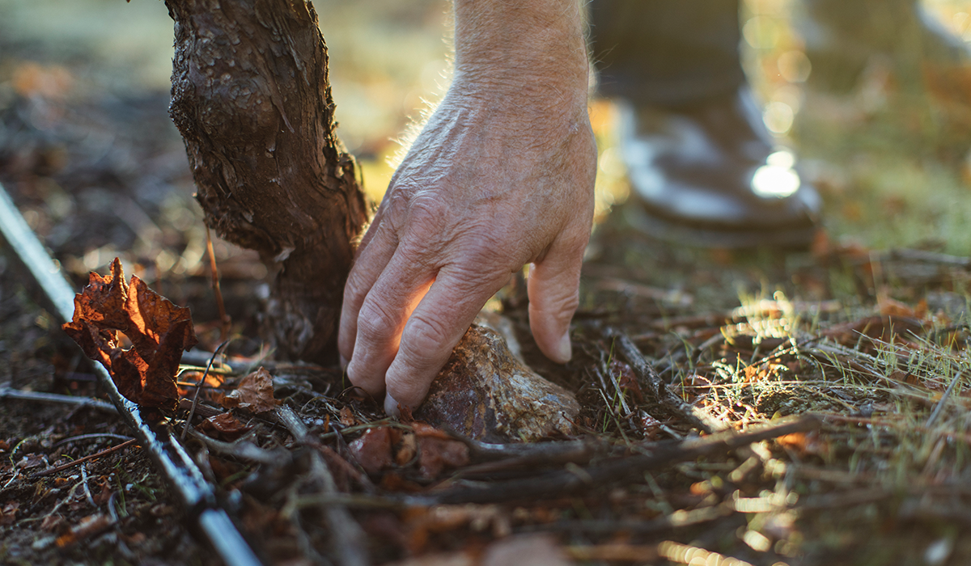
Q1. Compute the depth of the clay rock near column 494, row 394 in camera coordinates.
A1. It's 327mm away.

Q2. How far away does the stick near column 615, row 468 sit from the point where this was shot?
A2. Around 254mm.

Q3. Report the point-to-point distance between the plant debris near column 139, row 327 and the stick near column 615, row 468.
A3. 236mm

